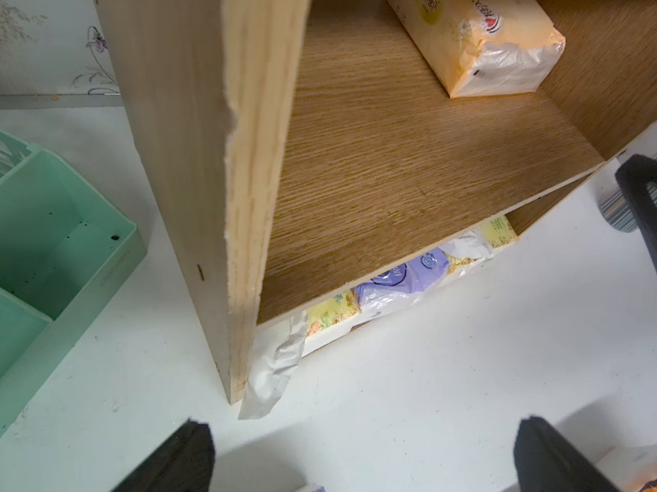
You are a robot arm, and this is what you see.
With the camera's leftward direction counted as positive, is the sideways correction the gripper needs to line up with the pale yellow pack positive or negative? Negative.
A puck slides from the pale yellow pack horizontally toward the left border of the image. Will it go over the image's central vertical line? Yes.
